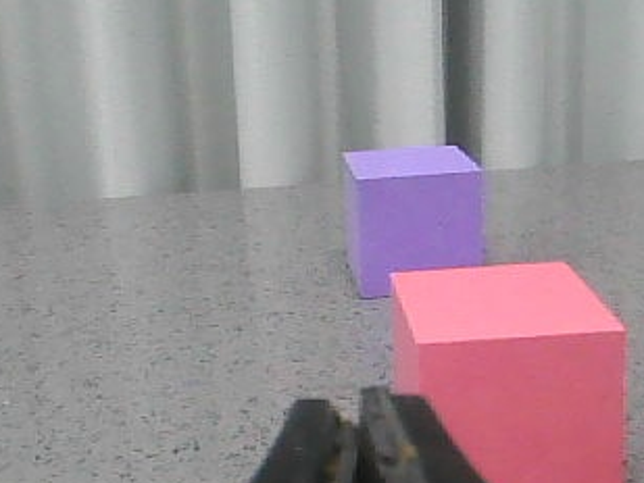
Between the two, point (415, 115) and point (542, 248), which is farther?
point (415, 115)

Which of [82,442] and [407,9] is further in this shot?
[407,9]

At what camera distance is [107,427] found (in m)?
0.379

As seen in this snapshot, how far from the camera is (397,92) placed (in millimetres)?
720

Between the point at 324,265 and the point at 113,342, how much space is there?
132mm

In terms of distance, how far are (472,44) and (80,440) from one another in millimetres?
457

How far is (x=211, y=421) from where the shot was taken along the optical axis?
1.246 ft

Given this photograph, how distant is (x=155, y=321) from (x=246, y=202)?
210mm

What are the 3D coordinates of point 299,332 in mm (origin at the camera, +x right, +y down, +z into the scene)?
(-10, 40, 456)

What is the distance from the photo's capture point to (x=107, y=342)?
18.04 inches

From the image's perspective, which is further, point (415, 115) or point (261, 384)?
point (415, 115)

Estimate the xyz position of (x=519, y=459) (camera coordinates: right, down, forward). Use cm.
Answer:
(5.8, 6.3, 29.7)

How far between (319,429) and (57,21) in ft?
2.057

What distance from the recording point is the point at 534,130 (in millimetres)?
741

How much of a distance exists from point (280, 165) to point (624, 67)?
0.264m

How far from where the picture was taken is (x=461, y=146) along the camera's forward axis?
0.755 metres

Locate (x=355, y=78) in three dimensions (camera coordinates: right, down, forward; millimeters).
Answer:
(24, -117, 731)

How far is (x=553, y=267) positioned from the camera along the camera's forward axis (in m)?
0.339

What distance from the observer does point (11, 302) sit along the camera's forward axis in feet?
1.693

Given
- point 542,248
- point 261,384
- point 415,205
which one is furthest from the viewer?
point 542,248

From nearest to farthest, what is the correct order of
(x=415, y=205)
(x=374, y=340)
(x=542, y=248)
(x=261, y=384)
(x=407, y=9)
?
(x=261, y=384)
(x=374, y=340)
(x=415, y=205)
(x=542, y=248)
(x=407, y=9)

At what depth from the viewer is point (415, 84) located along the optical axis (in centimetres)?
71.3

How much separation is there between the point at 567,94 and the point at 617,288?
302 millimetres
